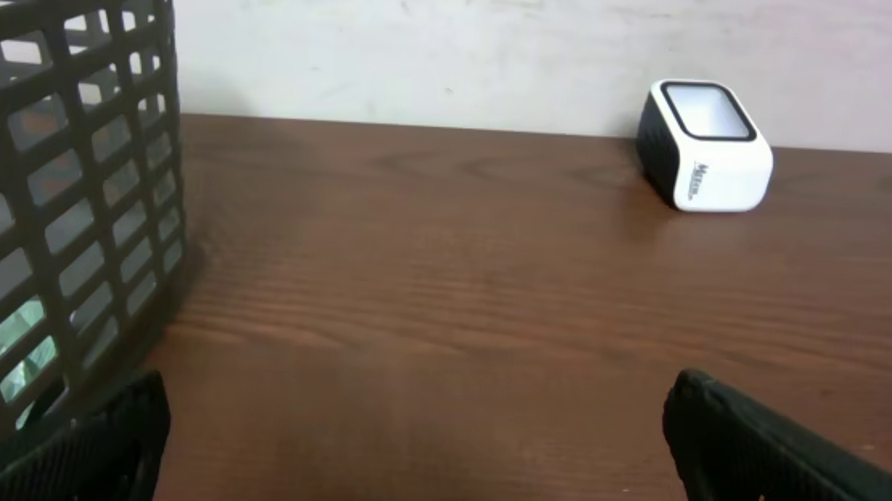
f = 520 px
1. By how much, and which way, is the grey slatted basket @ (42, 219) off to the side of the gripper, in inches?
Left by 5.5 inches
